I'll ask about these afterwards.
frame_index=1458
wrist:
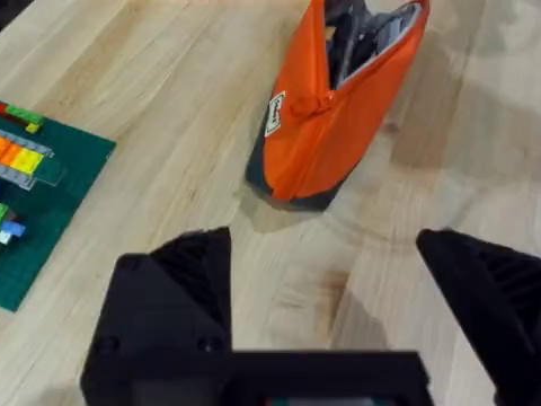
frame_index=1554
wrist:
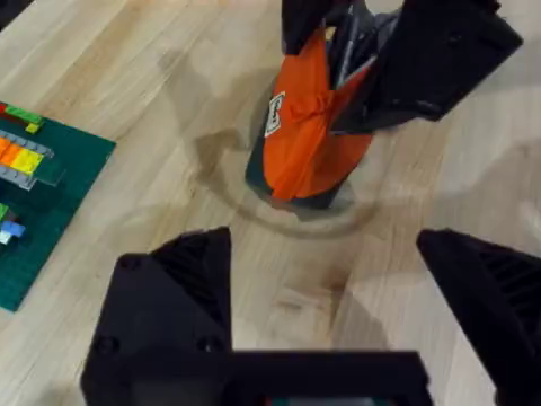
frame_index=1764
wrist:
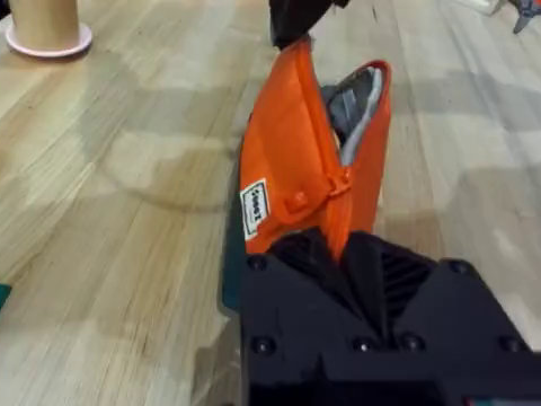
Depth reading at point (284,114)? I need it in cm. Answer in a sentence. The distance between the lens and point (284,114) is 22.6 cm.
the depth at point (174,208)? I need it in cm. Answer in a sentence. The estimated depth of point (174,208) from the camera is 29.2 cm.
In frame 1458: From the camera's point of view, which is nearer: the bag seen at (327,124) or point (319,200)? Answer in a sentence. Between the bag seen at (327,124) and point (319,200), the lens is nearest to the bag seen at (327,124).
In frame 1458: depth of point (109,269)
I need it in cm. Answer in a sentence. Looking through the camera, point (109,269) is about 30.9 cm away.
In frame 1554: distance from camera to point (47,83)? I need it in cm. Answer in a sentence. The camera sees point (47,83) at a depth of 37.6 cm.
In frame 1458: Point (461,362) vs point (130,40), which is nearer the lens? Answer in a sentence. Comparing how far point (461,362) and point (130,40) are from the camera, the nearer is point (461,362).
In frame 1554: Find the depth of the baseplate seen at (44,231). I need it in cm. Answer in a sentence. The z-distance from the camera to the baseplate seen at (44,231) is 31.0 cm.
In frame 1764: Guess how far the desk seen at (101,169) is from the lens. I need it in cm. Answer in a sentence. The desk seen at (101,169) lies at roughly 30.0 cm from the camera.
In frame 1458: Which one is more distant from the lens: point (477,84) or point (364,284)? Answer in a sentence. Comparing how far point (477,84) and point (364,284) are from the camera, the farther is point (477,84).
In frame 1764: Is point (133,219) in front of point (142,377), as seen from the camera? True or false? False
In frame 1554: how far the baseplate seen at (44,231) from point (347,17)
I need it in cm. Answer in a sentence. Measured point to point, the baseplate seen at (44,231) and point (347,17) are 33.8 cm apart.
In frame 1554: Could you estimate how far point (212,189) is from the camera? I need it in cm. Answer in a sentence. From the lens, point (212,189) is about 35.4 cm away.
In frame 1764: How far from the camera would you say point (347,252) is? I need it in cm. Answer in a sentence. The picture puts point (347,252) at a depth of 18.6 cm.
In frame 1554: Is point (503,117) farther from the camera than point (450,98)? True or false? True
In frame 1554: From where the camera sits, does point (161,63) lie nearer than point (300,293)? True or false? False
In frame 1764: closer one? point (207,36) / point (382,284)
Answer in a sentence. Looking at point (207,36) and point (382,284), the camera sits closer to point (382,284).
